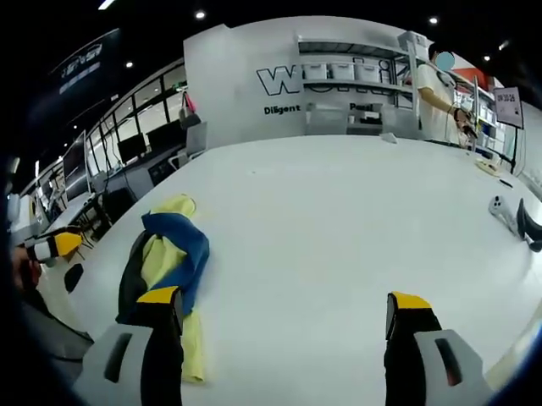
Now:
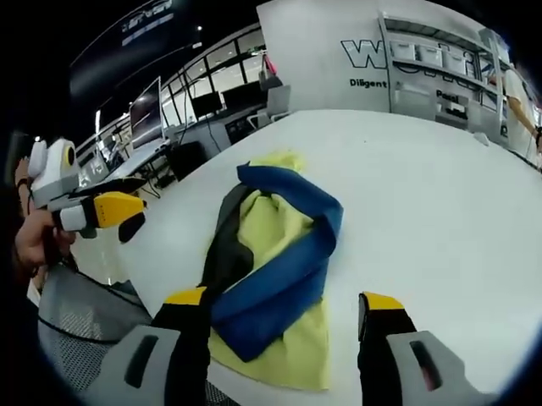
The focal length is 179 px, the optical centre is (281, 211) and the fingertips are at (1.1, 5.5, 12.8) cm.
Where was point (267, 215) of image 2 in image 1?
[158, 254]
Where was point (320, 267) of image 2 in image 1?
[187, 288]
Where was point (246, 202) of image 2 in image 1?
[147, 245]
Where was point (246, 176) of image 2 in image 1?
[148, 223]
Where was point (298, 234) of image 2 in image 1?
[173, 265]
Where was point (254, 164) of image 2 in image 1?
[153, 212]
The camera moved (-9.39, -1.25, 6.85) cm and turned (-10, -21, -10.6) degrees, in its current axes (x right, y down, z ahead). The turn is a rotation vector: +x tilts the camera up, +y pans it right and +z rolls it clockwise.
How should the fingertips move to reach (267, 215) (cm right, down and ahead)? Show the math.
In image 1: (158, 254)
Lens distortion: too large to triangulate
Estimated depth: about 26.8 cm
Right of the camera = (x - centre x) * depth / focal length = (267 - 281) * 26.8 / 179 = -2.1 cm
Down from the camera = (y - centre y) * depth / focal length = (215 - 211) * 26.8 / 179 = 0.6 cm
Offset = (right, down, depth) - fingertips = (-2.1, 0.6, 26.8) - (1.1, 5.5, 12.8) = (-3.2, -4.9, 14.0) cm
Between the fingers? no
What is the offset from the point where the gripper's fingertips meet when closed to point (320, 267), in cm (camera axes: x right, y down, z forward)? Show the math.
In image 1: (187, 288)
Lens distortion: too large to triangulate
Estimated depth: about 17.3 cm
Right of the camera: about 4.0 cm
Down from the camera: about 5.7 cm
Offset = (right, down, depth) - fingertips = (4.0, 5.7, 17.3) - (1.1, 5.5, 12.8) = (2.9, 0.2, 4.5) cm
Between the fingers? no
